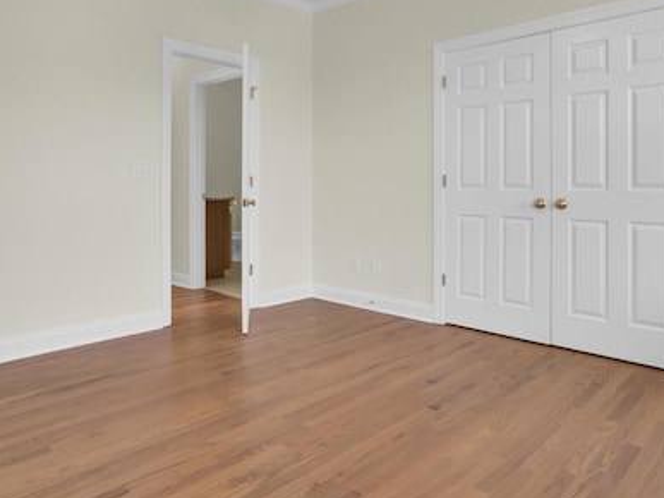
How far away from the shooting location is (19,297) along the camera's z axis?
311cm

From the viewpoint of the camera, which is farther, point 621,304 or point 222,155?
point 222,155

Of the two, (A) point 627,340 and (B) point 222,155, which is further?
(B) point 222,155

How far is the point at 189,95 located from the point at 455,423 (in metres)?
4.15

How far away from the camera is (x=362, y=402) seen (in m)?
2.63

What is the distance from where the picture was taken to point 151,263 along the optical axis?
3.80m

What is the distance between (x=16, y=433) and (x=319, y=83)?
3.73 meters

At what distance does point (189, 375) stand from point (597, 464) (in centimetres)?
200

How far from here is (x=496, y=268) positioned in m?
3.79

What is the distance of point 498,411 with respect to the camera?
2.57 meters

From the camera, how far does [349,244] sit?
4.70 meters

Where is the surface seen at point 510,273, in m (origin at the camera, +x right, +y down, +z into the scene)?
(1.24, 0.16, 3.73)

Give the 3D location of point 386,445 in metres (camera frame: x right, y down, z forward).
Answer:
(0.22, 0.80, 2.21)

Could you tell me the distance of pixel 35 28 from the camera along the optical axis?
3022 millimetres

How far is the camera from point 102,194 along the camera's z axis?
136 inches

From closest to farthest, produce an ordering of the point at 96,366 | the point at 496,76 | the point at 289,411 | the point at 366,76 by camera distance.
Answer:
the point at 289,411 < the point at 96,366 < the point at 496,76 < the point at 366,76

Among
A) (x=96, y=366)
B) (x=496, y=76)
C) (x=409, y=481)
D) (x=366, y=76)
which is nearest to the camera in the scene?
(x=409, y=481)

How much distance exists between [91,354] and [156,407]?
101 centimetres

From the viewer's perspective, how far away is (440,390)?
110 inches

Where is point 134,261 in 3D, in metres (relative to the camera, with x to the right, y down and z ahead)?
(-1.44, 0.09, 3.69)

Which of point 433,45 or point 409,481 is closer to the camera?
point 409,481

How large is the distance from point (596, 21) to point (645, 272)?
60.9 inches

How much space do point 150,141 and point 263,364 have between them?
183 centimetres
